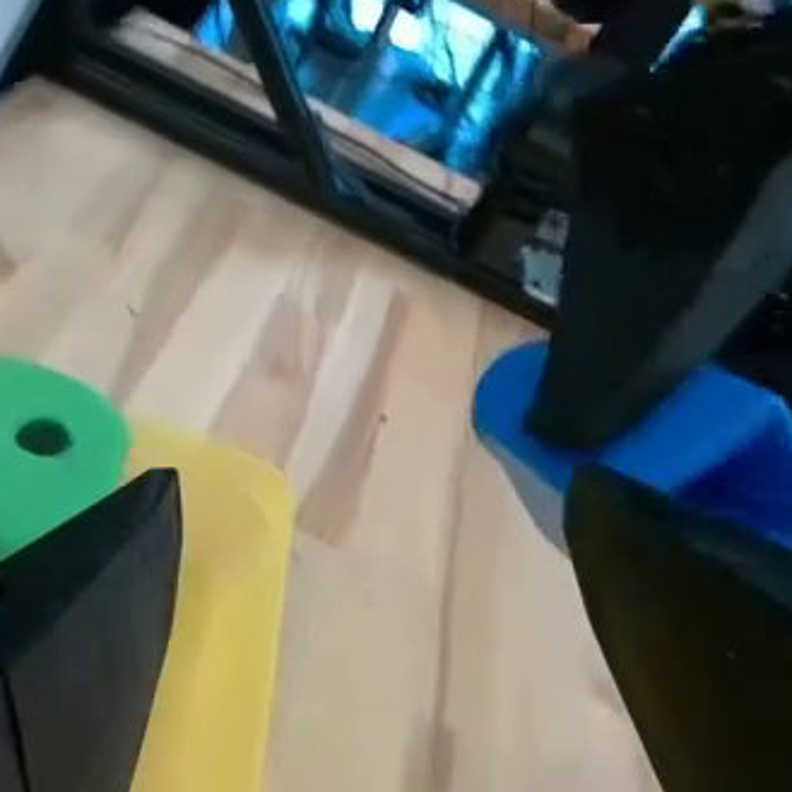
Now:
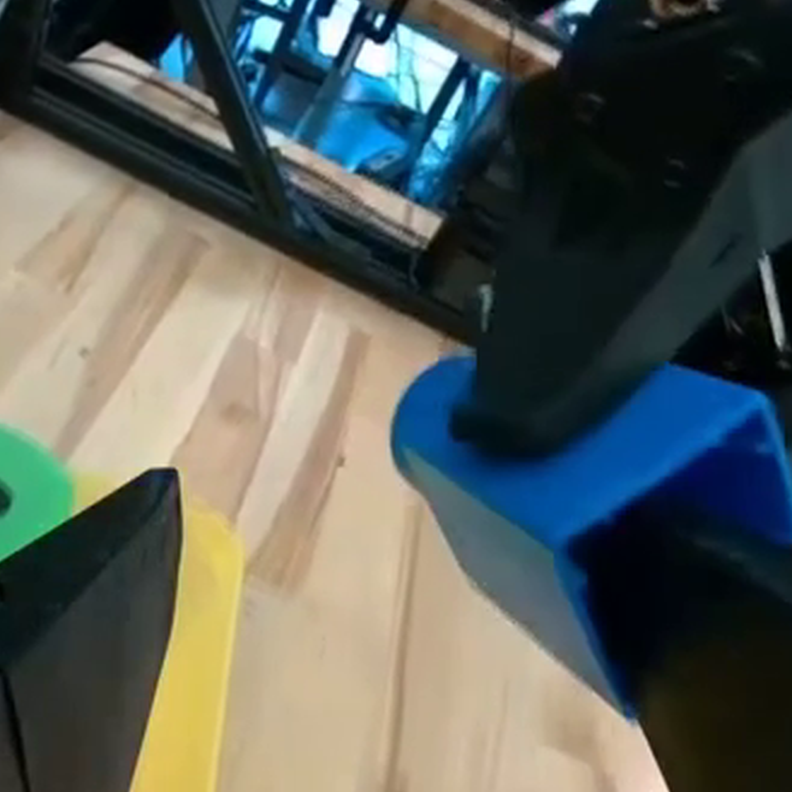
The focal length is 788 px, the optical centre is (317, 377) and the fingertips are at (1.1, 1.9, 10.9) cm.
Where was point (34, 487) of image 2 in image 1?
[93, 427]
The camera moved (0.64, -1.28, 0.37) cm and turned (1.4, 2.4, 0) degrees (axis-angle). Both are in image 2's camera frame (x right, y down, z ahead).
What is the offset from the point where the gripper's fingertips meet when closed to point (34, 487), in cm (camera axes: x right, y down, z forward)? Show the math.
Match in image 1: (93, 427)
Lens distortion: small
Without the rotation = (93, 427) rotated by (-1.4, -2.4, 0) degrees = (56, 447)
Shift in y = 447 - 487 = -40 px
Pixels from centre = 447 - 377 = 70 px
Depth = (focal length * move down - pixels from centre * move ahead) / shift = (788 * (-1.28) - 70 * 0.37) / (-40) = (-1008.64 - 25.9) / (-40) = -1034.54 / (-40) = 25.9 cm
Right of the camera = (x - centre x) * depth / focal length = (34 - 317) * 25.9 / 788 = -9.3 cm
Down from the camera = (y - centre y) * depth / focal length = (487 - 377) * 25.9 / 788 = 3.6 cm
Offset = (right, down, depth) - fingertips = (-9.3, 3.6, 25.9) - (1.1, 1.9, 10.9) = (-10.4, 1.7, 15.0) cm
Is that point where the fingertips would close? no
